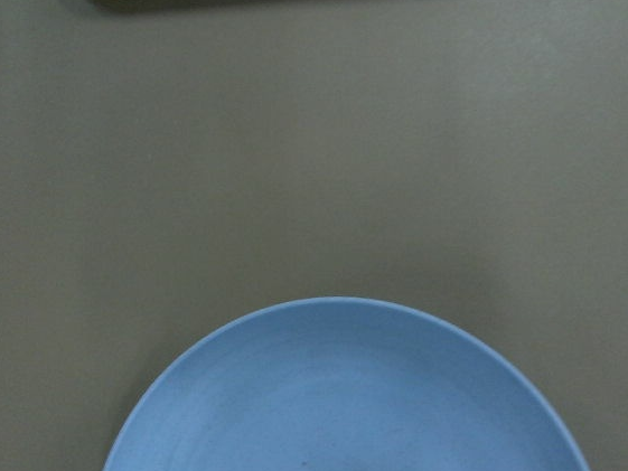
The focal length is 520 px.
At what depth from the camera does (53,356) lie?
0.291 m

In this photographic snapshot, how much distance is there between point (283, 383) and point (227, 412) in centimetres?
3.2

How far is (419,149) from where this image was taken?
0.931ft

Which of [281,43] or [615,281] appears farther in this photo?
[281,43]

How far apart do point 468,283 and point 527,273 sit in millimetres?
30

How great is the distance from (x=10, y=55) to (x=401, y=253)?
0.274 metres

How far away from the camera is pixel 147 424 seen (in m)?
0.249

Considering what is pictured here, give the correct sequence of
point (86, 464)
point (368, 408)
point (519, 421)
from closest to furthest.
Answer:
1. point (519, 421)
2. point (368, 408)
3. point (86, 464)

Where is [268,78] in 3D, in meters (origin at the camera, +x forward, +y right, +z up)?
(0.303, -0.027, 0.091)

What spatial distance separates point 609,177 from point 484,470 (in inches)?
6.33

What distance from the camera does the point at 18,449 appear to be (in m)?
0.285

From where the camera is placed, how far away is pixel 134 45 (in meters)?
0.318

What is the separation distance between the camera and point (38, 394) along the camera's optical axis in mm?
288

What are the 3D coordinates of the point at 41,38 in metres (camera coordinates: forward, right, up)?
(0.328, -0.172, 0.124)

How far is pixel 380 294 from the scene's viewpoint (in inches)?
10.74

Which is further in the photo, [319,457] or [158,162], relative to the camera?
[158,162]

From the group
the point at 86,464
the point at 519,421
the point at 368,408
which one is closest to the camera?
the point at 519,421

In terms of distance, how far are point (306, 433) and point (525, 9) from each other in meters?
0.259

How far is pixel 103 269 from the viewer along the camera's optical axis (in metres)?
0.296

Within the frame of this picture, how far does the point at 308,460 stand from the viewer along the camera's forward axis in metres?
0.259

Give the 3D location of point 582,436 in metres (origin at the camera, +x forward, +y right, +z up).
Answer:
(0.248, 0.130, -0.098)

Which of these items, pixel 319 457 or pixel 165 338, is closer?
pixel 319 457

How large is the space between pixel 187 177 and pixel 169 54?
7.9 cm
